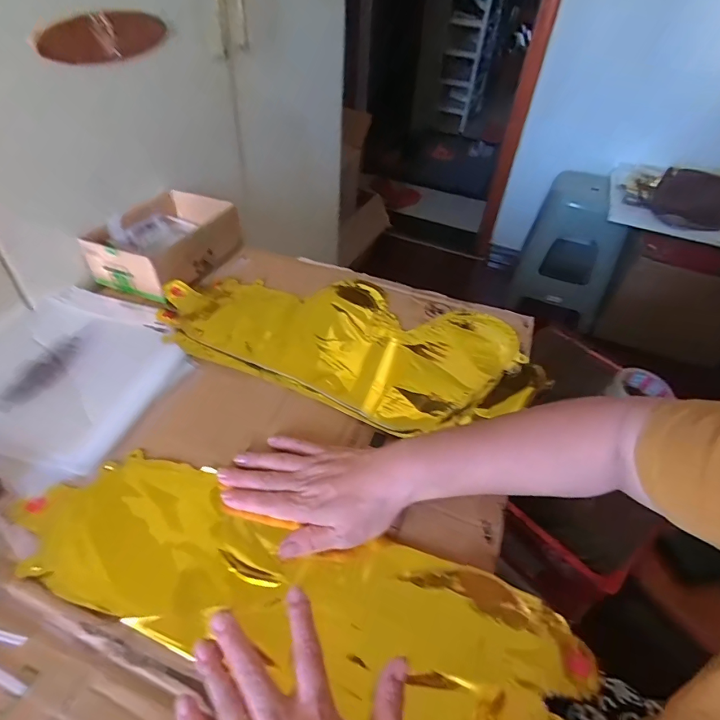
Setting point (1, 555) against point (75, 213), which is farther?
point (75, 213)

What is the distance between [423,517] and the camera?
15.80 inches

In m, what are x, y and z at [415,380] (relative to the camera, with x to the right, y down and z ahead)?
(0.065, 0.023, 0.506)

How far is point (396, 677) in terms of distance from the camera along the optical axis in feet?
0.977

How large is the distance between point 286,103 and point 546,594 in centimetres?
129.9

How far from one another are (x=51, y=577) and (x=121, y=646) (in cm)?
7.9

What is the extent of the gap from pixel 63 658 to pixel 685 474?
43.3cm

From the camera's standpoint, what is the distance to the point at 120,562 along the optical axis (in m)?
0.347

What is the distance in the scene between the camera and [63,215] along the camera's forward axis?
65.3cm

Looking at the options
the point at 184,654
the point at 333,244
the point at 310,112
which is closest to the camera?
the point at 184,654

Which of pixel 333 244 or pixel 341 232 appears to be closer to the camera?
pixel 333 244

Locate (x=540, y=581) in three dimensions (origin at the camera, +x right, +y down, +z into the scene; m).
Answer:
(0.302, 0.371, 0.745)

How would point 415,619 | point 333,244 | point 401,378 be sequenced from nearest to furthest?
point 415,619 → point 401,378 → point 333,244

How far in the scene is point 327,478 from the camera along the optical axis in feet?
1.251

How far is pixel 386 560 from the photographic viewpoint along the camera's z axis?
1.215ft

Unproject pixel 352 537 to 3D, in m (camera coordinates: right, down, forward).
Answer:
(-0.006, 0.144, 0.361)

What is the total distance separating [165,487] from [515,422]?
0.313 metres

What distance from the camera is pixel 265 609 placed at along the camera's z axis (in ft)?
1.098

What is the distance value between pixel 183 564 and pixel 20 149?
0.588 m

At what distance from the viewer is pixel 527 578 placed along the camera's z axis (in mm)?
751

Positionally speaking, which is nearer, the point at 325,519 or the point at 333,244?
the point at 325,519

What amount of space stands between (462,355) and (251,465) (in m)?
0.287

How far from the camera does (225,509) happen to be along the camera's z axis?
387mm
